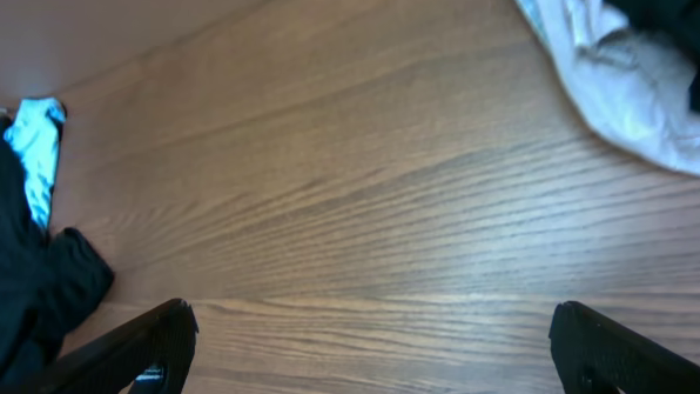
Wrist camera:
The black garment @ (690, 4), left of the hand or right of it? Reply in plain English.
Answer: In this image, the black garment @ (690, 4) sits on the gripper's right.
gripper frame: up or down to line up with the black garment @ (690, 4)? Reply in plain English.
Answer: To aim directly at the black garment @ (690, 4), the end effector must shift, in its own frame, up.
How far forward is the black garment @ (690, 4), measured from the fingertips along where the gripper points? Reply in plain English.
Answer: For the fingertips to be even with the black garment @ (690, 4), the arm must advance 5.1 inches.
